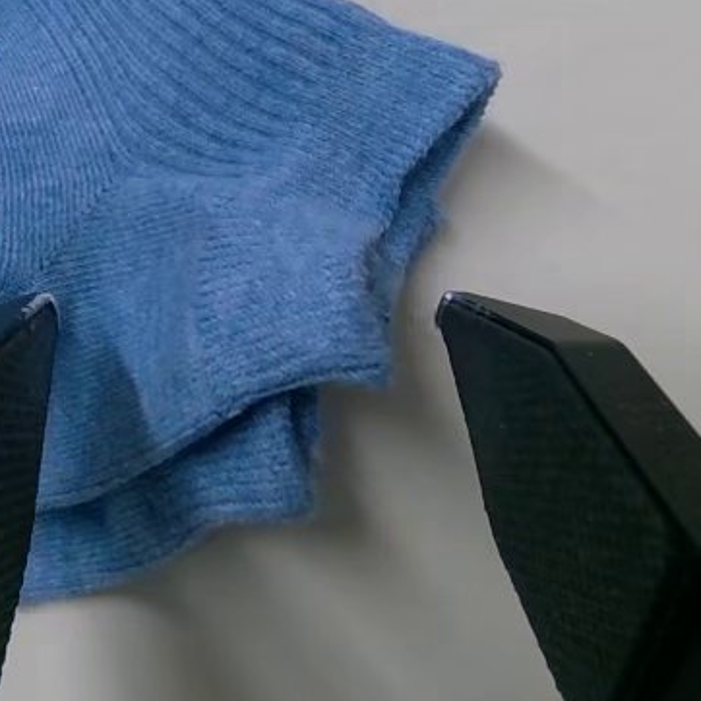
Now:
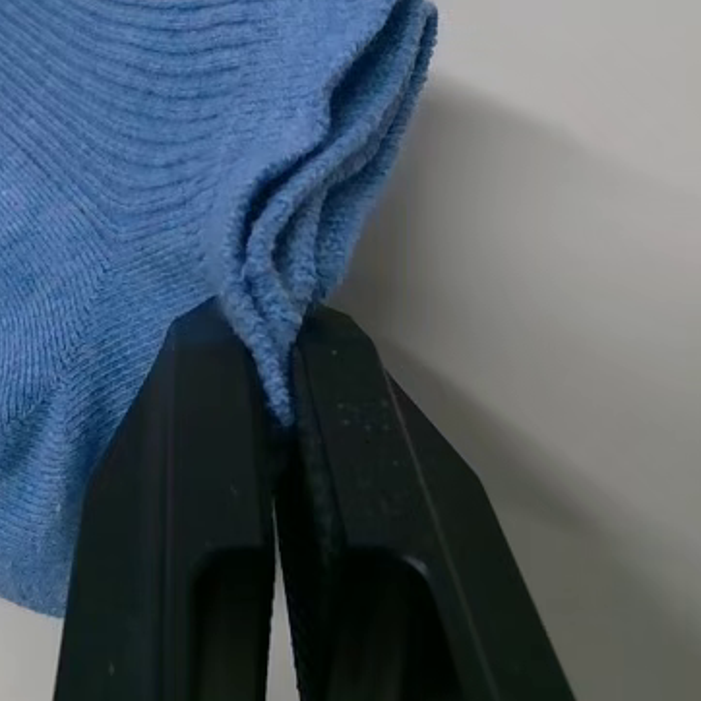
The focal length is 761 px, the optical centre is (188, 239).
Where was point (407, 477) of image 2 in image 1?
on the gripper
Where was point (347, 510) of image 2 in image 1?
on the gripper
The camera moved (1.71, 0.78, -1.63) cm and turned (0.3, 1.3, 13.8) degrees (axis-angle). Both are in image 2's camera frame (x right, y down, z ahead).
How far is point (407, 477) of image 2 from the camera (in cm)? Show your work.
Match in image 1: it moves with the camera, so can't triangulate
Estimated depth ≈ 6.2 cm
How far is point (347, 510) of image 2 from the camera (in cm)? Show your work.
Match in image 1: it moves with the camera, so can't triangulate
Estimated depth ≈ 6.0 cm
